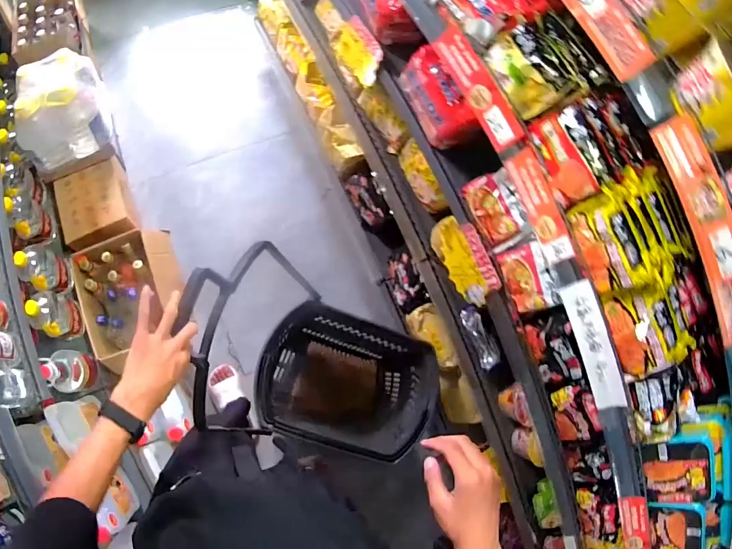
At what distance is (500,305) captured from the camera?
0.912m

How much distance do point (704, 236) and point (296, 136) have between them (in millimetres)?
1429

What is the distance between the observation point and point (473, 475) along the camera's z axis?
416 mm

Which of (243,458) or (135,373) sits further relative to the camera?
(243,458)

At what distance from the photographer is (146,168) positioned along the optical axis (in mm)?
1404

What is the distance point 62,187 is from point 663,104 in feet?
4.927

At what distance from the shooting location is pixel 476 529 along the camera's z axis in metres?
0.387

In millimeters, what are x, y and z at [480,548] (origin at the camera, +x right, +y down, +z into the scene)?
(137, 304, 379)

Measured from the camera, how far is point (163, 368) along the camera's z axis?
1.583 feet

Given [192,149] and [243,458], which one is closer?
[243,458]

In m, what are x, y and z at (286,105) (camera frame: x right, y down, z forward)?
(-0.300, -0.663, 1.517)

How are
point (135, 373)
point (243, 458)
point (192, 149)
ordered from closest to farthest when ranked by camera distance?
point (135, 373), point (243, 458), point (192, 149)

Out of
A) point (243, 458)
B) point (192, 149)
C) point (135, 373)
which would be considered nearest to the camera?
point (135, 373)

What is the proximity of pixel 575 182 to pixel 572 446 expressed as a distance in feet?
1.995

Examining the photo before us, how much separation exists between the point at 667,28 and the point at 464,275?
2.282 ft

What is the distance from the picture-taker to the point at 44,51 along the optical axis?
2.920 feet

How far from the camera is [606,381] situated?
0.664m

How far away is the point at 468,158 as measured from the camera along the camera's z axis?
950 millimetres

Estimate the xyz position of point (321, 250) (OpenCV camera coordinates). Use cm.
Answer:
(-16.3, -8.9, 154.7)

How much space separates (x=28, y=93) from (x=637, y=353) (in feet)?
4.980

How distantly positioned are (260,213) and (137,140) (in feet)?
1.956

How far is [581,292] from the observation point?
665 mm
